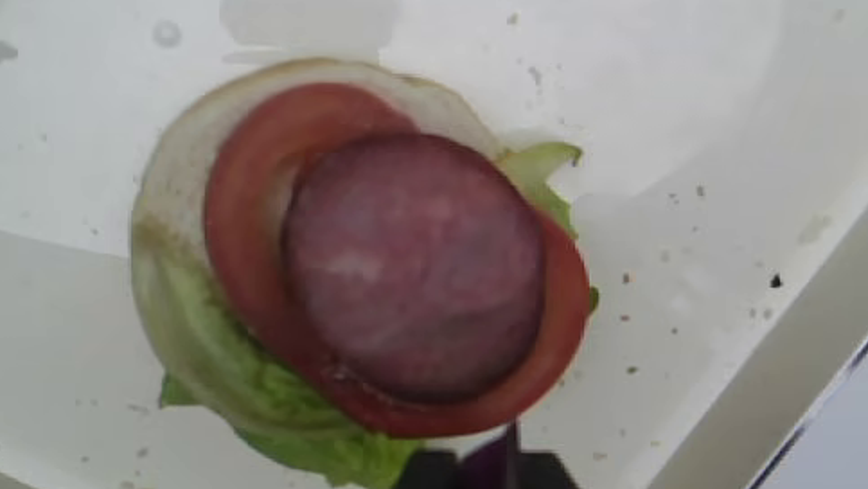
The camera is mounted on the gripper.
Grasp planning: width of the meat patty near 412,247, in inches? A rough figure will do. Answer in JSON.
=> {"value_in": 2}
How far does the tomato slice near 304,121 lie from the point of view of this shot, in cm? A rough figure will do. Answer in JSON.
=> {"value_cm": 19}
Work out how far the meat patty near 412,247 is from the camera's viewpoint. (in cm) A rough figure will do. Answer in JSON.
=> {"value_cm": 18}
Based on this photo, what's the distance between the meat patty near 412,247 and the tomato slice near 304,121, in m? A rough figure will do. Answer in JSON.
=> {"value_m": 0.04}
